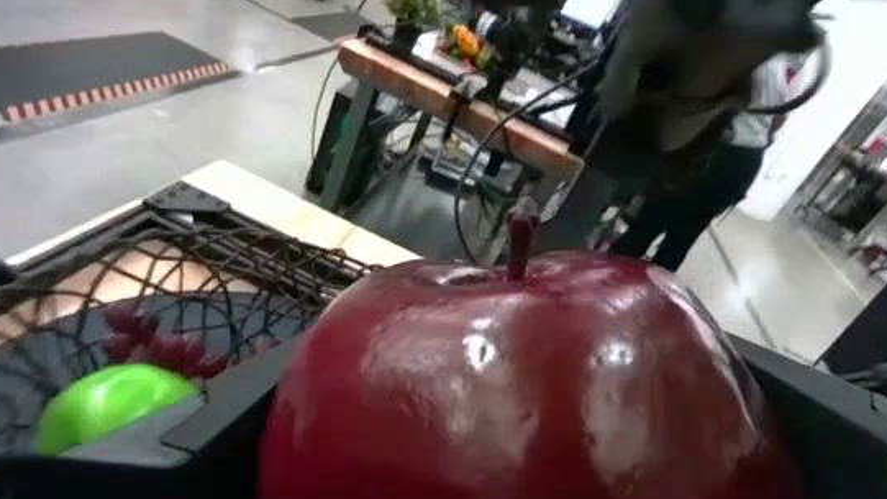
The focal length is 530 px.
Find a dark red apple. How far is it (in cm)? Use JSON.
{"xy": [525, 401], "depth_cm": 6.0}
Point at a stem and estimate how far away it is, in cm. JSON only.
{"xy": [520, 237], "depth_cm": 8.3}
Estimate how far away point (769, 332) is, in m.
3.071
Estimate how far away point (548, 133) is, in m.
1.516
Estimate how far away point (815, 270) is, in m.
4.473
